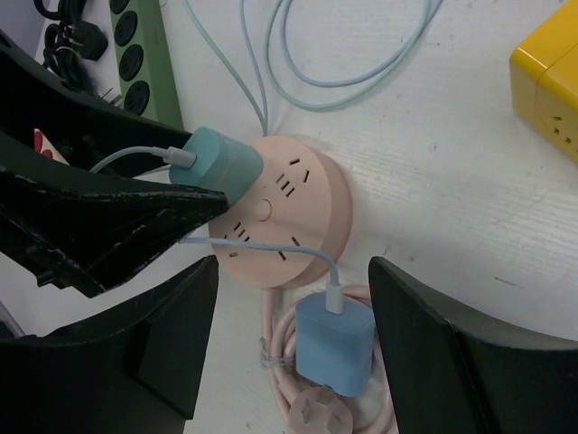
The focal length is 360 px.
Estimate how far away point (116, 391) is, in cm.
6.7
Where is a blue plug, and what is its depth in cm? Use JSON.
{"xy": [228, 166], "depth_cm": 20.8}
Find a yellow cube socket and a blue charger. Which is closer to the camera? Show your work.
Yellow cube socket: at (545, 61), depth ≈ 12.9 cm
Blue charger: at (334, 350), depth ≈ 18.7 cm
Depths: 12.9 < 18.7
Answer: yellow cube socket
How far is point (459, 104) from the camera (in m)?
0.200
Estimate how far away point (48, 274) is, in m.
0.171
